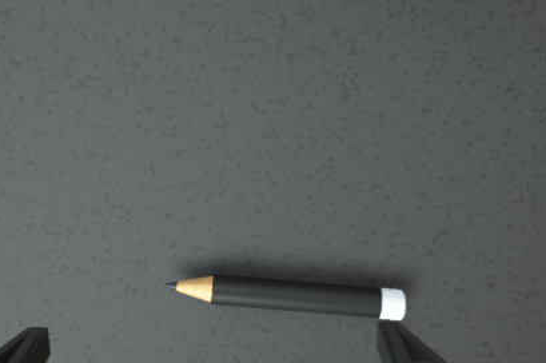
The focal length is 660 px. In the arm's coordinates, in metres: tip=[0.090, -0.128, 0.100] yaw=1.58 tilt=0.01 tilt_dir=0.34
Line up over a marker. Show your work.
Marker: at (295, 295)
Going straight down, the gripper lands at: (227, 173)
Error right in the image ≈ 0.029 m
Error up in the image ≈ -0.053 m
Image right, in the arm's axes = (cos(yaw), sin(yaw)) = (cos(1.58), sin(1.58)) = (-0.009, 1.000)
Image up, in the arm's axes = (-sin(yaw), cos(yaw)) = (-1.000, -0.009)
Move = error right · image right + error up · image up = 0.029 · (-0.009, 1.000) + (-0.053) · (-1.000, -0.009) = (0.053, 0.029) m
Goal = tip + move = (0.090, -0.128) + (0.053, 0.029) = (0.143, -0.099) m
Distance to move = √(0.053² + 0.029²) = 0.060 m
Already lined up (within 0.02 m)? 0.060 ≥ 0.02, so no
